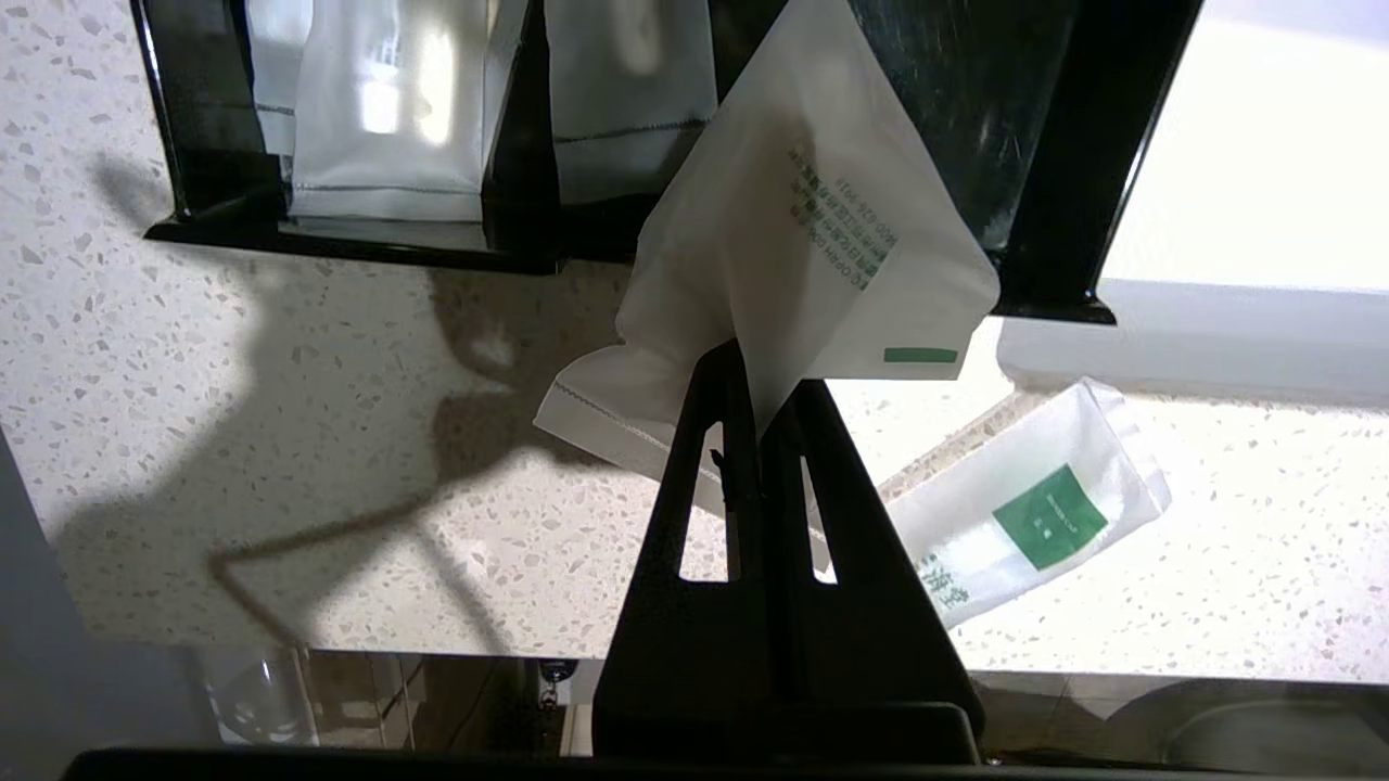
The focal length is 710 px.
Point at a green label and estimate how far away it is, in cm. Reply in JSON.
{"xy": [1054, 522], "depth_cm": 22.9}
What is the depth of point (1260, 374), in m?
0.24
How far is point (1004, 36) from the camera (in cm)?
17.6
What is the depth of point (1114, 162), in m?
0.16
